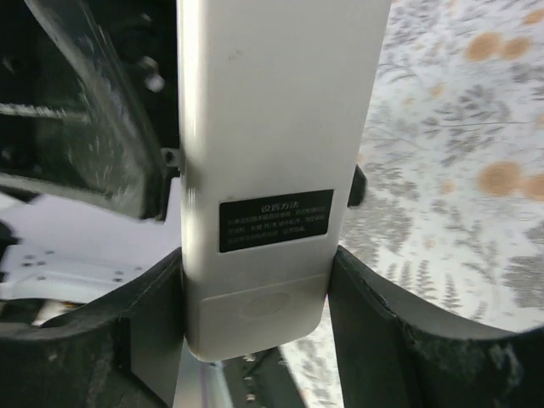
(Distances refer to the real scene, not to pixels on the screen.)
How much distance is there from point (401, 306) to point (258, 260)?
4.3 centimetres

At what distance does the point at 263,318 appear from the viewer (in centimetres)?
12.5

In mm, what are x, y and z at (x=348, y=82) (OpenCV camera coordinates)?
(19, -31, 95)

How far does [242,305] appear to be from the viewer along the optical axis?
0.119m

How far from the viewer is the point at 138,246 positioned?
0.824 meters

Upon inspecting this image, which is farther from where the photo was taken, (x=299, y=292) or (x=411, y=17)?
(x=411, y=17)

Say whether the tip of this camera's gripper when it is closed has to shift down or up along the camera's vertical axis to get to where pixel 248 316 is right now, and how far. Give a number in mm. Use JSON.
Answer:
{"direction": "down", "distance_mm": 18}

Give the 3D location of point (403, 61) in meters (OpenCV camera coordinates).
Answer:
(0.191, -0.207, 0.541)

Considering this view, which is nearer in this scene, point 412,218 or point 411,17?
point 412,218

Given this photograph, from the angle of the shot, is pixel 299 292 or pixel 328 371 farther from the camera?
pixel 328 371

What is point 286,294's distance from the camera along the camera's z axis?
0.123 metres

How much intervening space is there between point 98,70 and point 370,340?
0.098 meters

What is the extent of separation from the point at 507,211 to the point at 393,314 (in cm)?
34.6

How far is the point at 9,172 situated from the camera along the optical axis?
11.8 cm

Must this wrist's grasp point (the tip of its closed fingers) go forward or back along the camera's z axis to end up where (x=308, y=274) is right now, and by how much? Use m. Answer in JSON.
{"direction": "back", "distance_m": 0.027}

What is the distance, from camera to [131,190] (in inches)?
3.57

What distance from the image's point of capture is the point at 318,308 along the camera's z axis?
13.3 cm

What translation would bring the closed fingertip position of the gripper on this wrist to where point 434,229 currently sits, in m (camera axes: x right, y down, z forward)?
(0.184, 0.009, 0.260)

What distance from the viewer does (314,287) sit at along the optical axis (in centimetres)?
12.7

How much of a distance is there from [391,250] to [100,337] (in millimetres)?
413

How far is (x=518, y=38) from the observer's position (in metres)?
0.420

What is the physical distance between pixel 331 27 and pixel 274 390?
1.616 feet

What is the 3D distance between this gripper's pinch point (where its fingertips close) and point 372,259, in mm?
332

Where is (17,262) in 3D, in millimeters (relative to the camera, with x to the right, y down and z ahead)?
(-291, 67, 408)

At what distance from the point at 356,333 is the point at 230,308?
1.58 inches

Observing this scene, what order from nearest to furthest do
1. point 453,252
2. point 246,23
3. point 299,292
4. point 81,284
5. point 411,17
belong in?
point 246,23, point 299,292, point 453,252, point 81,284, point 411,17

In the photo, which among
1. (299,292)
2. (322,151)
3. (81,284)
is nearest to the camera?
(322,151)
